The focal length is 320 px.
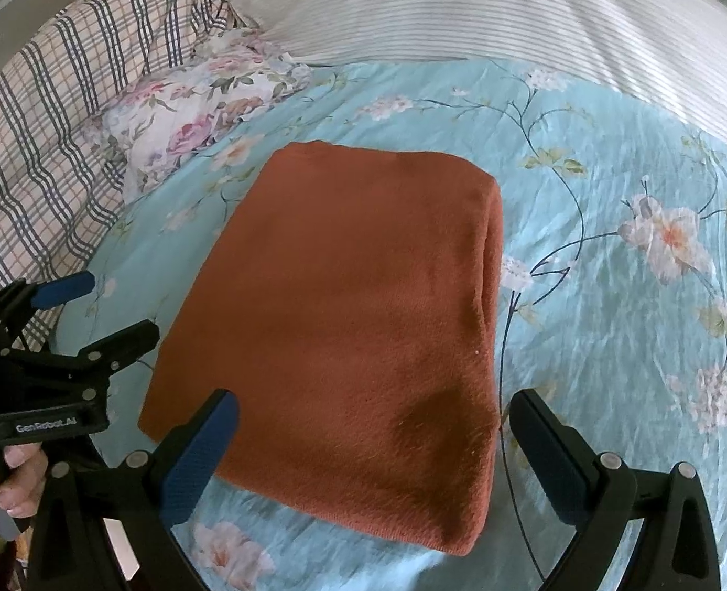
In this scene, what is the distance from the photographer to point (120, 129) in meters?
0.415

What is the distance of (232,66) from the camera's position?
1.603ft

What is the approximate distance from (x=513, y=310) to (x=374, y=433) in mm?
124

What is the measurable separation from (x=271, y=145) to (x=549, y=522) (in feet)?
1.656

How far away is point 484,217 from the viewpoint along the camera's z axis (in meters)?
0.202

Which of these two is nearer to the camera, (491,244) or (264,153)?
(491,244)

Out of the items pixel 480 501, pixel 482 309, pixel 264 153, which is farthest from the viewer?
pixel 264 153

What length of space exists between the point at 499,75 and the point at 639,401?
17.18 inches

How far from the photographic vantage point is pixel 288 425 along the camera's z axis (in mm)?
160

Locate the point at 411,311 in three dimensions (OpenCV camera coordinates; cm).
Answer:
(2.7, 0.9, 18.0)

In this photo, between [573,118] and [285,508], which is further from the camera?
[573,118]

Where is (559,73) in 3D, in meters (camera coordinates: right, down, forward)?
(0.281, -0.325, 0.321)

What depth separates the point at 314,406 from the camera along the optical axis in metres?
0.164

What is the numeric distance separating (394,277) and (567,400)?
130 mm

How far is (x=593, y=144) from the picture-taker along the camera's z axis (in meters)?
0.264

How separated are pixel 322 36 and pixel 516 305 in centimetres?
59.6

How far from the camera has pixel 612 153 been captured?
9.84 inches

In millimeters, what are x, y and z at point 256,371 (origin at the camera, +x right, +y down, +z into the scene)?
(-64, 44, 181)

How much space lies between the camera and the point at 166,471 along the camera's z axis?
6.2 centimetres

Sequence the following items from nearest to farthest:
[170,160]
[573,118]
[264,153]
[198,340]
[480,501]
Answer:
1. [480,501]
2. [198,340]
3. [573,118]
4. [264,153]
5. [170,160]

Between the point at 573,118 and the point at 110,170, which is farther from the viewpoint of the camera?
the point at 110,170

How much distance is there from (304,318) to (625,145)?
385mm

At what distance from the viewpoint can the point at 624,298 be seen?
0.179 m
